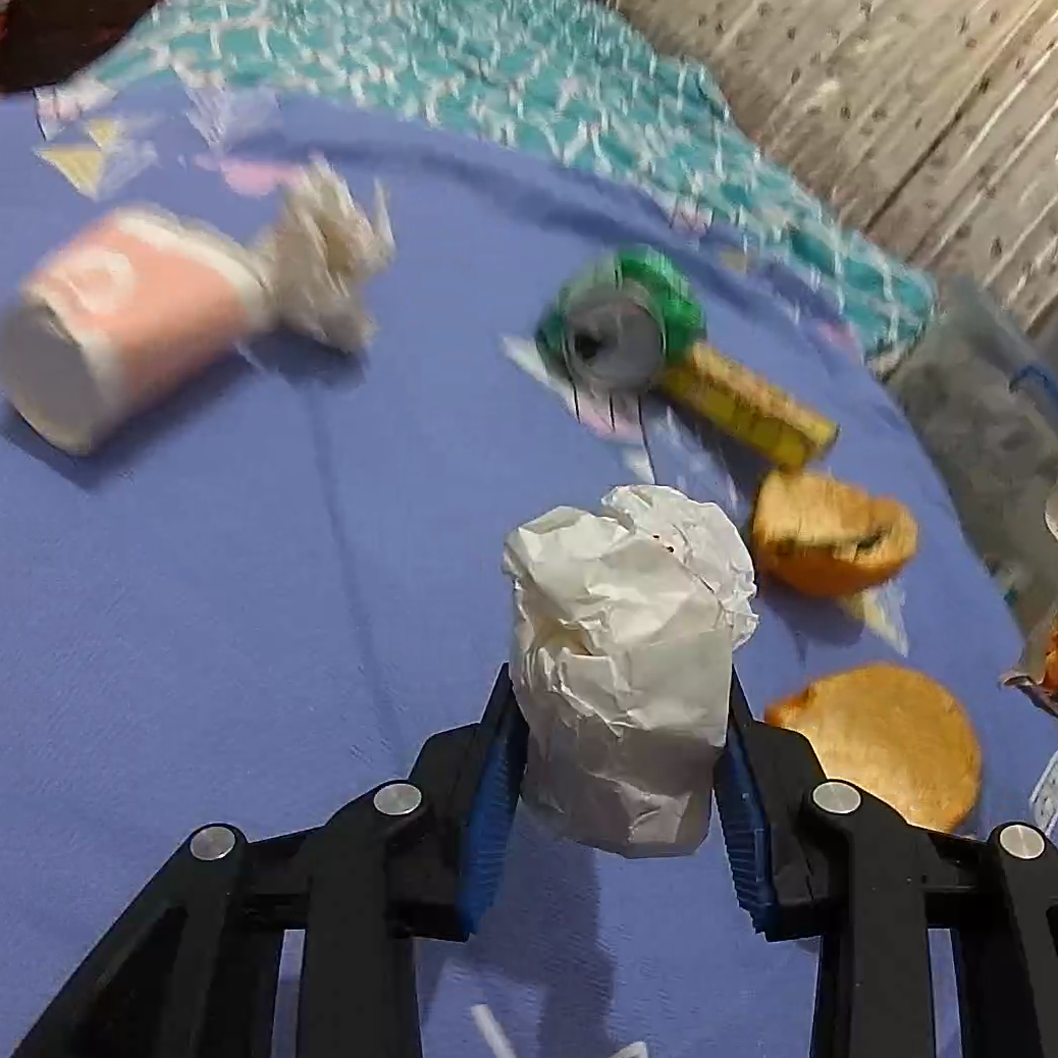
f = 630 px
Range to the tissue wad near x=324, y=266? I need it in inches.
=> 7.7 inches
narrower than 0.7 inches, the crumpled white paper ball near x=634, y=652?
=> No
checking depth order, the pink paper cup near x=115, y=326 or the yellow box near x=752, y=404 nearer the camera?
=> The pink paper cup
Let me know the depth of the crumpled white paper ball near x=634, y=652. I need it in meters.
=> 0.091 meters
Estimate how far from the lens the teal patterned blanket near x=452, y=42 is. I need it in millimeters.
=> 877 millimeters
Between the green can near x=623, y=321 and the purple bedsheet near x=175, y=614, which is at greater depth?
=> The green can
